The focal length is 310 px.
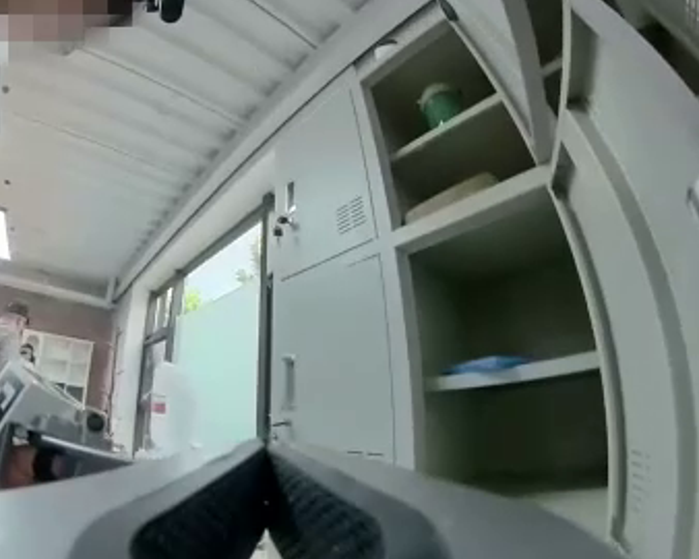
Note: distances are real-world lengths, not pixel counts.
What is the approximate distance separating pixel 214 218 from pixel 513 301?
7.749 feet

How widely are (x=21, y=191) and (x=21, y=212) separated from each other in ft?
1.422

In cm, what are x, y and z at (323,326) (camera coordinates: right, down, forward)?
(-4.7, 8.8, 58.5)

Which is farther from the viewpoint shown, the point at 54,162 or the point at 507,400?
the point at 54,162

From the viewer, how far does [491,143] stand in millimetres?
612

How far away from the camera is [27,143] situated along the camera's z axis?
152.8 cm

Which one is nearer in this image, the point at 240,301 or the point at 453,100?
the point at 453,100

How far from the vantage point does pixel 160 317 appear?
3516mm

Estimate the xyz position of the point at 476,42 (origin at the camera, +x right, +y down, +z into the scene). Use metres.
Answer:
(0.247, -0.420, 0.493)

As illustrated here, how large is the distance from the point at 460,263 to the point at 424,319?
14.8 cm

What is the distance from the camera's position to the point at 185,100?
1.702m

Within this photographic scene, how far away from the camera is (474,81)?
0.678 meters

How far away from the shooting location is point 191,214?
250.9 cm

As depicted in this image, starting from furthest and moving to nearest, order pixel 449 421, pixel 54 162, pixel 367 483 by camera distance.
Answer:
pixel 54 162, pixel 449 421, pixel 367 483

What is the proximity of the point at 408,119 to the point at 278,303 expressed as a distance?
0.563m

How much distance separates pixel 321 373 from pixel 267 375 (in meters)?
1.344

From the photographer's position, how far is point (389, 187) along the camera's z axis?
590 mm

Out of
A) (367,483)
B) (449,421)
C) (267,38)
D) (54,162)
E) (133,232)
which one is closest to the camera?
(367,483)

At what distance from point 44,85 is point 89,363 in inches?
156.24

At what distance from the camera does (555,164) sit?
344 mm

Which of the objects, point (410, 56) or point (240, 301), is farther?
point (240, 301)

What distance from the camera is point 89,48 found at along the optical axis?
116.2cm

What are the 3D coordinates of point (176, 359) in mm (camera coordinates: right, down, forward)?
(-1734, 823, 2792)
